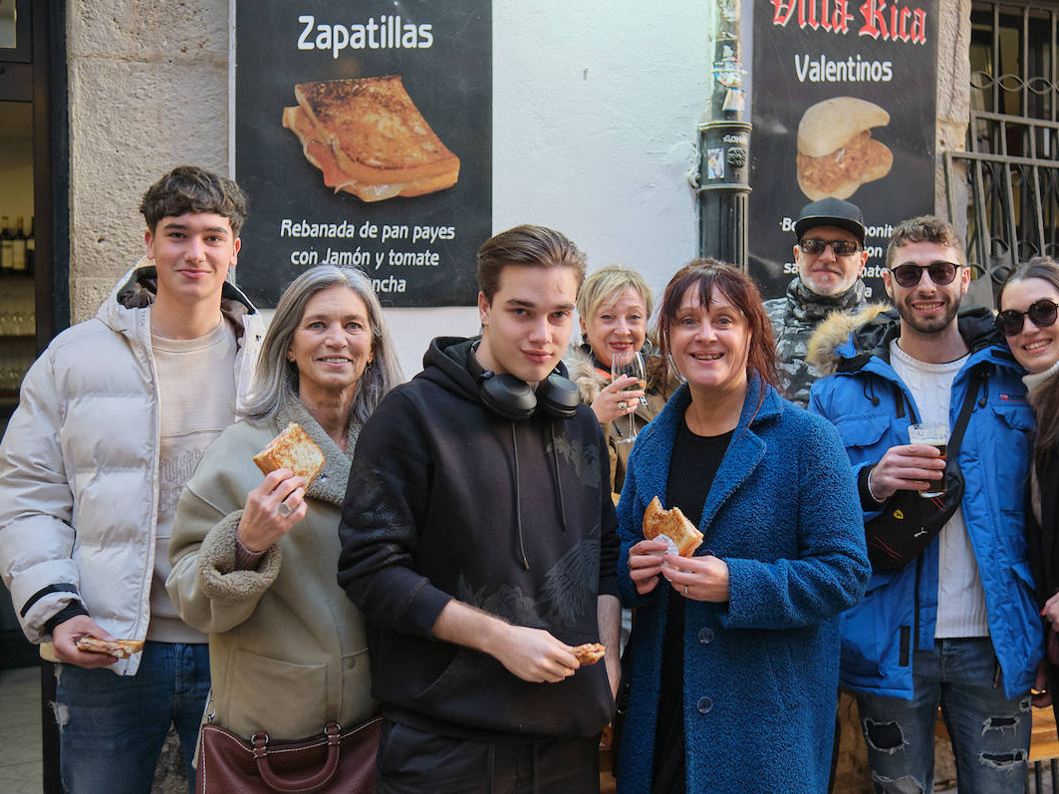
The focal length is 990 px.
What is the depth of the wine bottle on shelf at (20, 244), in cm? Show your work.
Endpoints: (19, 215), (19, 273)
Real span ≈ 36.3 cm
Span in the image = 273 − 215 = 58 px
Distance from the camera = focal length × real span / span in the image = 990 × 36.3 / 58 = 619.6 cm
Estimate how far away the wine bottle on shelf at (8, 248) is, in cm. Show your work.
Endpoints: (7, 217), (7, 272)
Real span ≈ 34.9 cm
Span in the image = 272 − 217 = 55 px
Distance from the camera = focal length × real span / span in the image = 990 × 34.9 / 55 = 628.2 cm
